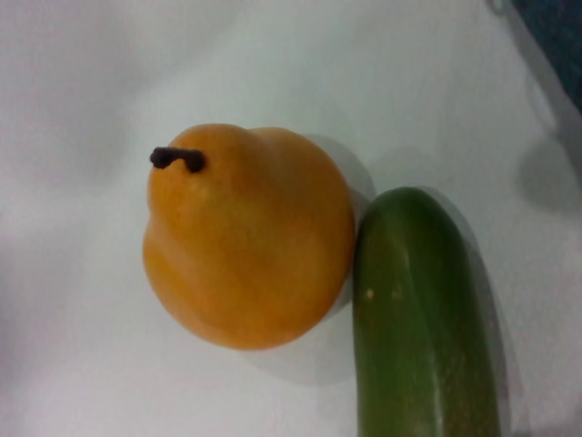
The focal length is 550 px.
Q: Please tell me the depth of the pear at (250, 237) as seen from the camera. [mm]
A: Roughly 160mm.
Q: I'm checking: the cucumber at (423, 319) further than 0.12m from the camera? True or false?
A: True
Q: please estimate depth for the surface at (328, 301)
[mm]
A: Maybe 183mm.
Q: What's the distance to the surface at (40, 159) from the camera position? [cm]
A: It's roughly 25.2cm from the lens.
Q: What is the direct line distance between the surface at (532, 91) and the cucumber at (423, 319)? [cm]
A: Straight line: 10.4cm.
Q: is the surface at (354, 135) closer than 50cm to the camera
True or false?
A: True
